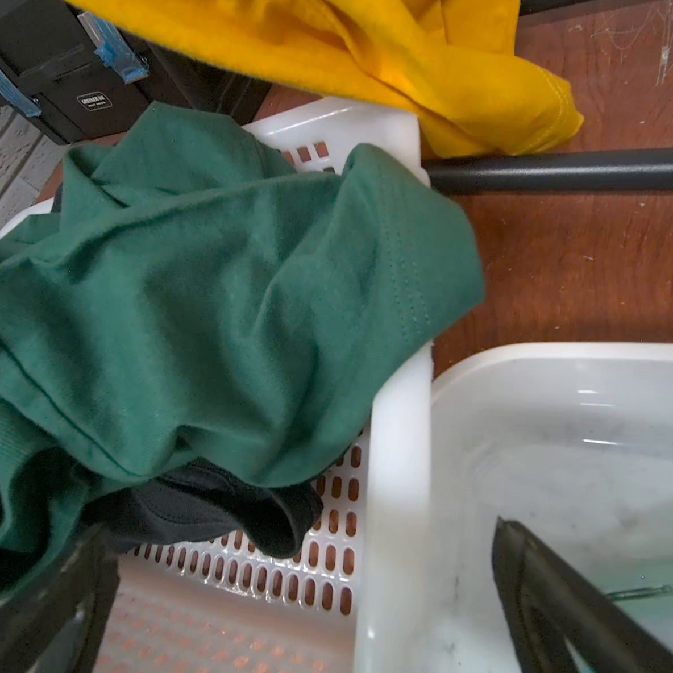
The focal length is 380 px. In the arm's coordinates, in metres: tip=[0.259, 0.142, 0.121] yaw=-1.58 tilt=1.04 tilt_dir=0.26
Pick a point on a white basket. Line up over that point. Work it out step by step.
White basket: pixel (282, 621)
Going straight down, the gripper lands at: (404, 555)
Gap right in the picture ~ -0.062 m
Gap up in the picture ~ -0.027 m
Picture right, in the arm's axes = (cos(yaw), sin(yaw)) = (cos(-1.58), sin(-1.58)) = (-0.009, -1.000)
Picture up, in the arm's axes = (-sin(yaw), cos(yaw)) = (1.000, -0.009)
Move = gap right * picture right + gap up * picture up = -0.062 * (-0.009, -1.000) + (-0.027) * (1.000, -0.009) = (-0.026, 0.062) m
Target = tip + move = (0.259, 0.142) + (-0.026, 0.062) = (0.233, 0.204) m
Length of the move = sqrt((-0.026)**2 + 0.062**2) = 0.067 m
Lined up to begin with (within 0.02 m)? 0.067 >= 0.02, so no
